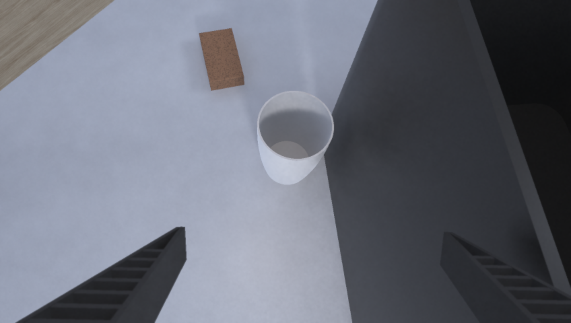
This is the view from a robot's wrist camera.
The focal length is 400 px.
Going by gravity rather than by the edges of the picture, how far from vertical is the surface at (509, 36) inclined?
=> 0°
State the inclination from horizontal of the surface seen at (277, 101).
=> 89°
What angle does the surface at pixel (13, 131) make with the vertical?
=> 90°
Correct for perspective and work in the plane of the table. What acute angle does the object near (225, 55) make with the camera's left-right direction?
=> 76°
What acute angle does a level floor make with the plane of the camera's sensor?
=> 21°
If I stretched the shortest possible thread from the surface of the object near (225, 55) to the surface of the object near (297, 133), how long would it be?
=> 8 centimetres
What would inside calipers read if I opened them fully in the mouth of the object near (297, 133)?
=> 7 centimetres
